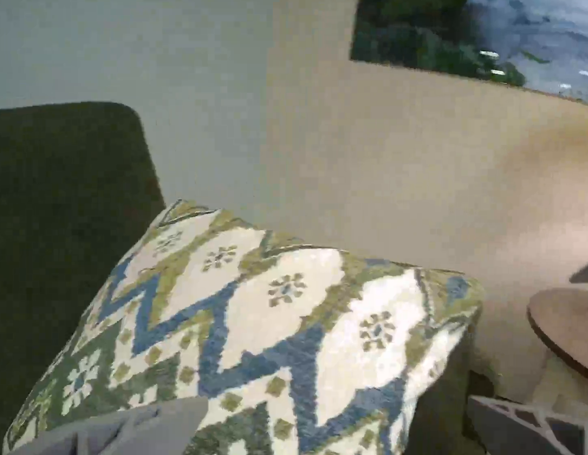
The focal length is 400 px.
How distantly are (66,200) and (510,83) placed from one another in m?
1.297

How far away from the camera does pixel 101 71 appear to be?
3.272ft

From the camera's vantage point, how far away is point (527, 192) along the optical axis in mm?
1272

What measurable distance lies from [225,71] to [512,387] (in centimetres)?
161.7

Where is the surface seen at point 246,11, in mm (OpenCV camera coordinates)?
(-172, -760, 1421)

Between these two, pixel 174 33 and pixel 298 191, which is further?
pixel 298 191

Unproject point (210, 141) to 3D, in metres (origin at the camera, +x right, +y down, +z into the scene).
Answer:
(-0.291, -0.304, 1.436)

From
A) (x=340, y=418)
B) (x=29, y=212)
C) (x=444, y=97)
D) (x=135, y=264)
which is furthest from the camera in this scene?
(x=444, y=97)

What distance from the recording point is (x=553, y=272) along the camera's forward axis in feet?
4.163

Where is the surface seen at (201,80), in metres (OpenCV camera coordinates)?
(-0.299, -0.477, 1.328)

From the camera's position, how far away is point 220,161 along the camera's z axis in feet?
4.958

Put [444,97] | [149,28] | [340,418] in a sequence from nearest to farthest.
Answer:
[340,418] → [149,28] → [444,97]

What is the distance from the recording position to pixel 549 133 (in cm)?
120.5

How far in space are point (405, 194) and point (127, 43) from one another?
101.2cm

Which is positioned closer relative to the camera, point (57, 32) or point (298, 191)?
point (57, 32)

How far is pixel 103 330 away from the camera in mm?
355

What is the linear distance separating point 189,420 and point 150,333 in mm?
252

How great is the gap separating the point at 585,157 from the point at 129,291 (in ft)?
4.527

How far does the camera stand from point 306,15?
1.507 meters

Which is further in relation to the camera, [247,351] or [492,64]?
[492,64]

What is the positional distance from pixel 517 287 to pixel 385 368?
128.7 cm

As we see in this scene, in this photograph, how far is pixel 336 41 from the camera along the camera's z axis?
4.849 ft

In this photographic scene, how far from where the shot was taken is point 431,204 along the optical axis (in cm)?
143.7
